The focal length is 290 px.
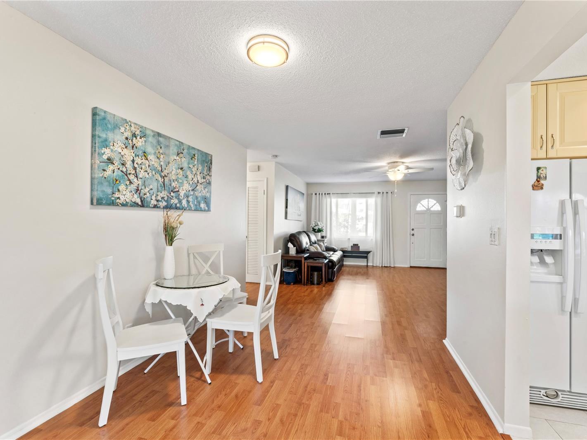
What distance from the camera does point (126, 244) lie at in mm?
2352

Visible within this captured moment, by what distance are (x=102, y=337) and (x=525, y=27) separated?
3.31 meters

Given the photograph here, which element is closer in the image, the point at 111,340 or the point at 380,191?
the point at 111,340

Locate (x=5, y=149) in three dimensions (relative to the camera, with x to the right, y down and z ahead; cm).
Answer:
(-158, -39, 160)

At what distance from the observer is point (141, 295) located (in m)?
2.49

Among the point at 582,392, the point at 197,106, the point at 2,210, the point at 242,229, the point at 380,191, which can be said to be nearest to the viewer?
the point at 2,210

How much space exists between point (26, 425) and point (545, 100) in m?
3.89

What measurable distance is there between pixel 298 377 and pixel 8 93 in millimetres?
2623

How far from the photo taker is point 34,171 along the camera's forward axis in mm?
1725

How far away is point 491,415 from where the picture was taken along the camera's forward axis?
1.78 m

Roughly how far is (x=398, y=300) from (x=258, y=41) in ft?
13.6

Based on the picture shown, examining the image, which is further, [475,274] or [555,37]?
[475,274]

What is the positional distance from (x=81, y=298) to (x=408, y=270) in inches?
272

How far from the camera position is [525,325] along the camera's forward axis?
1.64m

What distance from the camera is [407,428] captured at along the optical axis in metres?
1.71

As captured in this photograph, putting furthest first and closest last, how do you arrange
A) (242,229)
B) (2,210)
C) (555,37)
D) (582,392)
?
(242,229) → (582,392) → (2,210) → (555,37)

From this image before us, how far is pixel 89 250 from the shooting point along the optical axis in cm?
205

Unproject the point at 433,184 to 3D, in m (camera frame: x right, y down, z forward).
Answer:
(3.78, -0.97, 7.66)

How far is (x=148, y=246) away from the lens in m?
2.58

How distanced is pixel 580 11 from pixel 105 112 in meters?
2.74

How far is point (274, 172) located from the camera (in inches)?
220

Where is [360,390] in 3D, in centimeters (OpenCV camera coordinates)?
(50, 126, 211)

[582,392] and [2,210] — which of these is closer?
[2,210]
